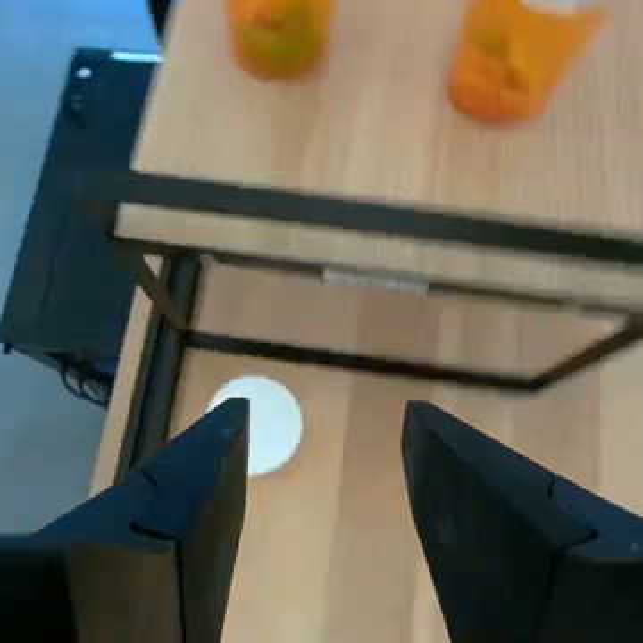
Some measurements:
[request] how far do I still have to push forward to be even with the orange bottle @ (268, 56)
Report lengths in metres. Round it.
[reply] 0.14
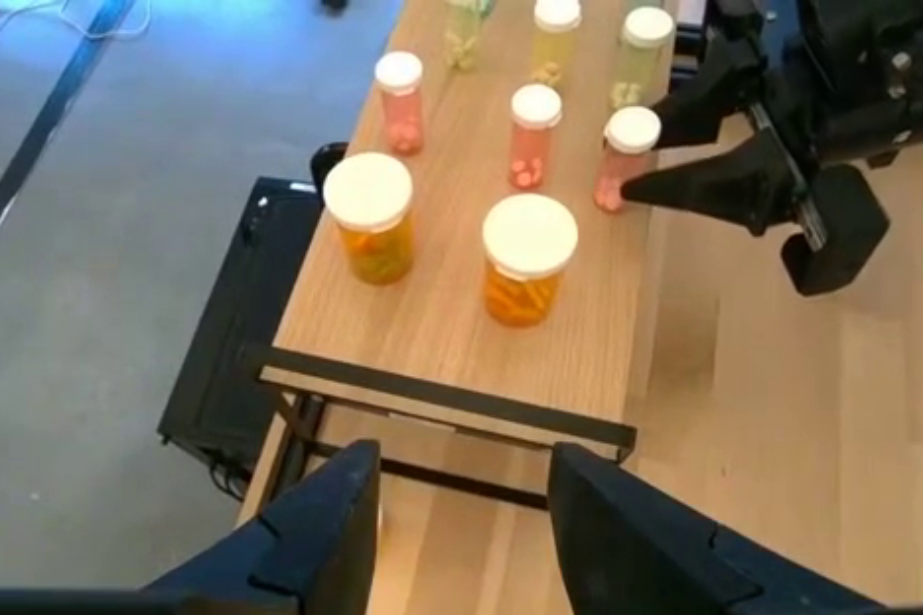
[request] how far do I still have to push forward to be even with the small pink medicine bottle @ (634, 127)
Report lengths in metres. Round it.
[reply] 0.28
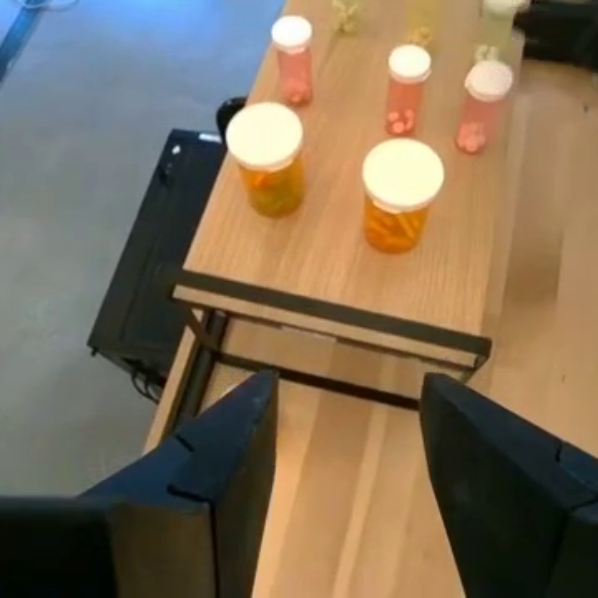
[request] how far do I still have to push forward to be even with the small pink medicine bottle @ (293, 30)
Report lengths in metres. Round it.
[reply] 0.32
